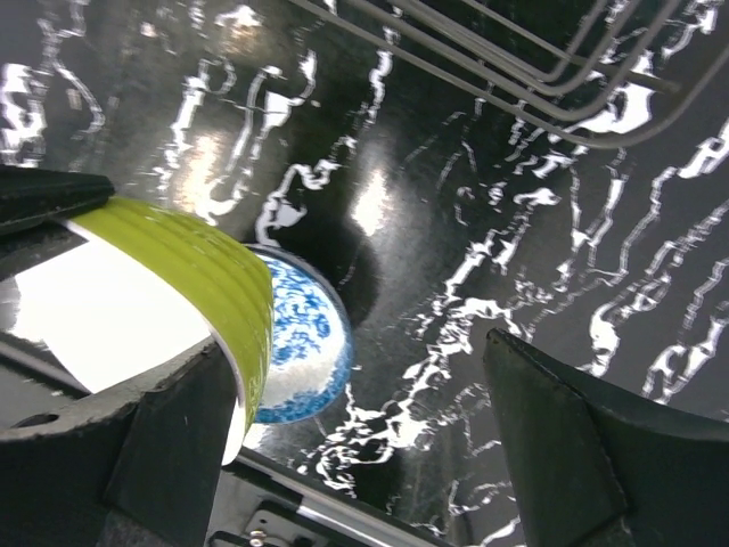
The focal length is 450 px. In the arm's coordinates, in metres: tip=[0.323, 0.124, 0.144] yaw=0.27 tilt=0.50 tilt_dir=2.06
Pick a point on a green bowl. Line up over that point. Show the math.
Green bowl: pixel (183, 268)
Spot straight below the gripper: (391, 227)
Error right in the picture: about -0.053 m
Error up in the picture: about 0.027 m (measured parallel to the ground, though from here the point appears below the landing spot)
Picture right, in the arm's axes = (cos(yaw), sin(yaw)) = (cos(0.27), sin(0.27)) = (0.964, 0.267)
Picture up, in the arm's axes = (-sin(yaw), cos(yaw)) = (-0.267, 0.964)
Move = error right * picture right + error up * picture up = -0.053 * (0.964, 0.267) + 0.027 * (-0.267, 0.964) = (-0.058, 0.012) m
Target = tip + move = (0.323, 0.124) + (-0.058, 0.012) = (0.265, 0.136) m
Length of the move = sqrt((-0.058)^2 + 0.012^2) = 0.059 m
Lined up to begin with (within 0.02 m)? 0.059 >= 0.02, so no
